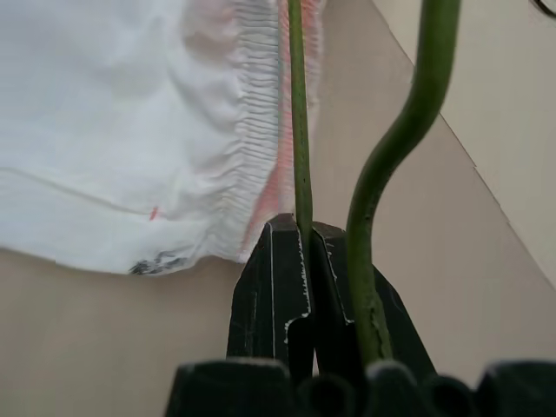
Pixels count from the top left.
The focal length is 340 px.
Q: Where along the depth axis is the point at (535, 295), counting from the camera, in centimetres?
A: 31.4 centimetres.
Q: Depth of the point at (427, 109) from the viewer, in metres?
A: 0.055 metres.
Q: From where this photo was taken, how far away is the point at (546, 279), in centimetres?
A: 32.3 centimetres.
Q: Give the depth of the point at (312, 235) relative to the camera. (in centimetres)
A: 7.8 centimetres.
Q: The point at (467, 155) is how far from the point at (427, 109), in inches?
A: 11.7 inches.
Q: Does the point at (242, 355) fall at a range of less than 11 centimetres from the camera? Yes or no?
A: Yes.
